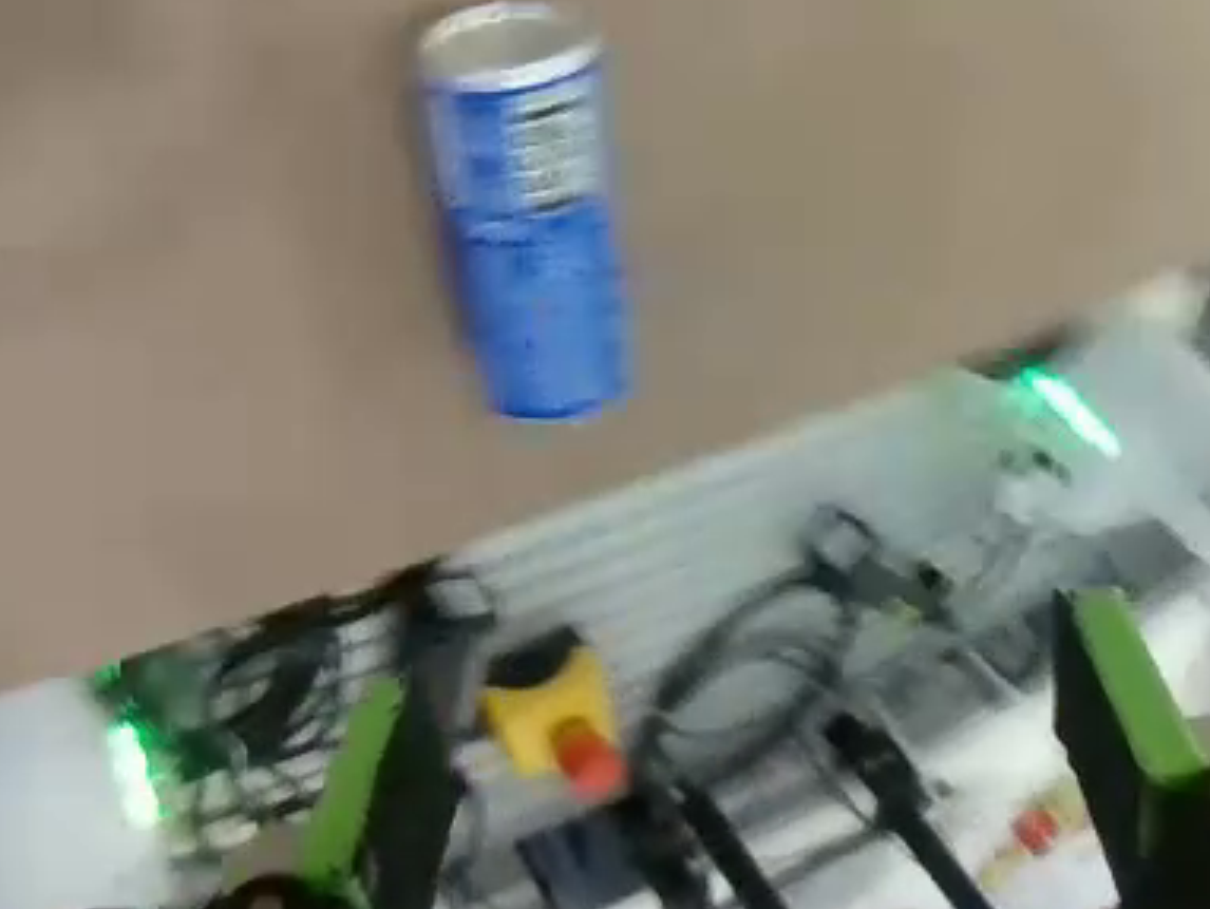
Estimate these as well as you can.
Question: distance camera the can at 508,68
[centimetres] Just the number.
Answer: 31.2

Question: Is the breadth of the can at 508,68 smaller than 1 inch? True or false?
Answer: false

